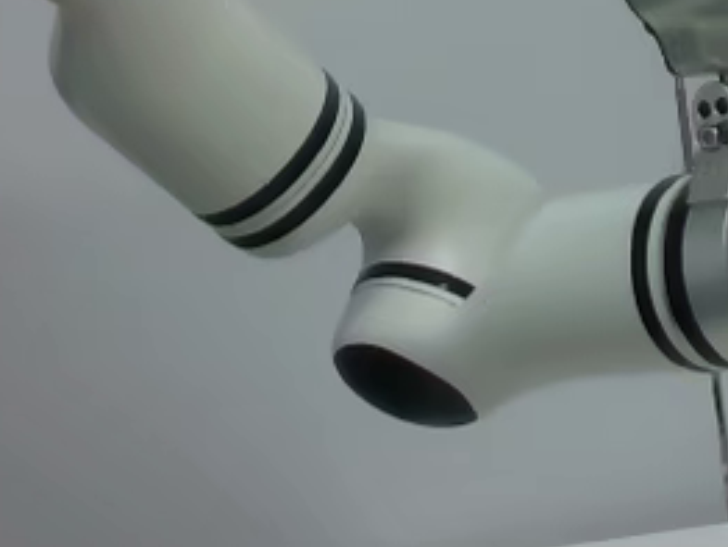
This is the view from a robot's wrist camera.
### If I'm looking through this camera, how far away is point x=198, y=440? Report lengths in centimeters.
~82.1 cm.

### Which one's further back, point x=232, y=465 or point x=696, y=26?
Point x=232, y=465.

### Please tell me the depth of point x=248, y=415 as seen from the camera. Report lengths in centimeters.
~81.8 cm.

